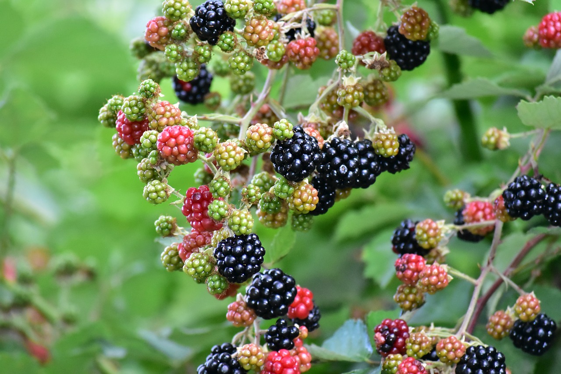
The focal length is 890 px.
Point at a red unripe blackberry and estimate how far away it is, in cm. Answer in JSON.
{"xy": [391, 337], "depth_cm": 35.5}
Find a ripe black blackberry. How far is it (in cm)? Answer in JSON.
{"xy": [296, 155], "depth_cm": 33.1}
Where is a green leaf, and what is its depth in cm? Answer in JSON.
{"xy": [479, 90], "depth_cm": 41.1}
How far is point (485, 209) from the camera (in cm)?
38.7
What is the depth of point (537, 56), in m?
0.51
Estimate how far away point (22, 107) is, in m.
0.51
